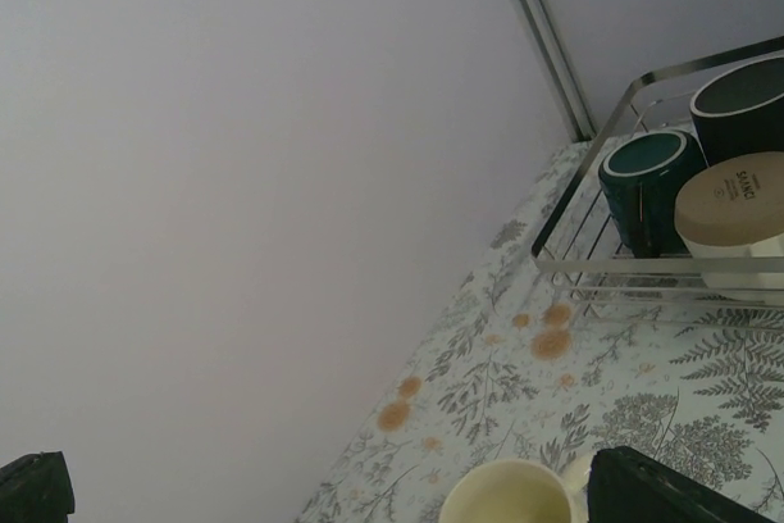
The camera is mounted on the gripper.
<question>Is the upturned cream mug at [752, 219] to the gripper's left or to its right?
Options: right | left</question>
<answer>right</answer>
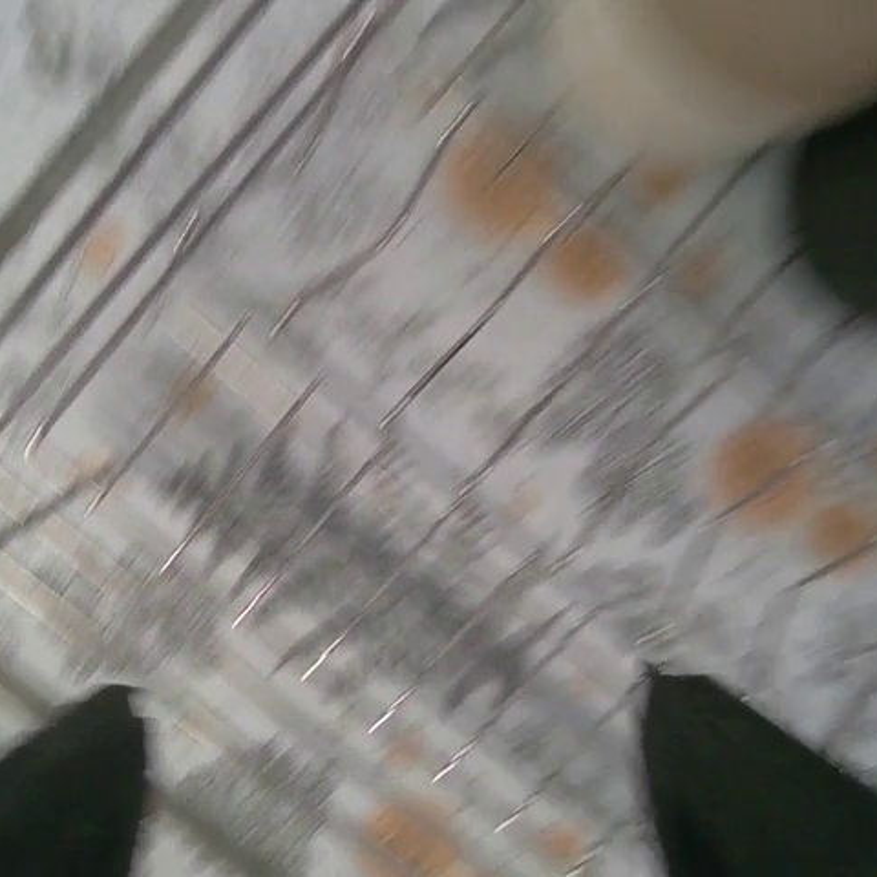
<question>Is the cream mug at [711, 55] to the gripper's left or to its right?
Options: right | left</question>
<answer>right</answer>
